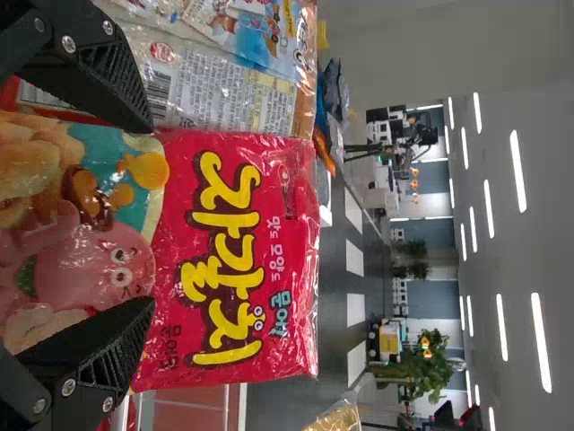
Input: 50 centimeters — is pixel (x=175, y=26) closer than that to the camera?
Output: Yes
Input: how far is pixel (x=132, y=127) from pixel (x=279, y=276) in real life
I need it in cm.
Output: 12.7
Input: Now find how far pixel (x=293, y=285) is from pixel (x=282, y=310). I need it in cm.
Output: 1.8
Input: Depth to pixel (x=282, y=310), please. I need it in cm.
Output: 23.1
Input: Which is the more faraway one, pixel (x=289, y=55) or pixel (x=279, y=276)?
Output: pixel (x=289, y=55)
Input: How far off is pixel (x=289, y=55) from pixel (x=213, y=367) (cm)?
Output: 23.2
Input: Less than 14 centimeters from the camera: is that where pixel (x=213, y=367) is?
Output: No
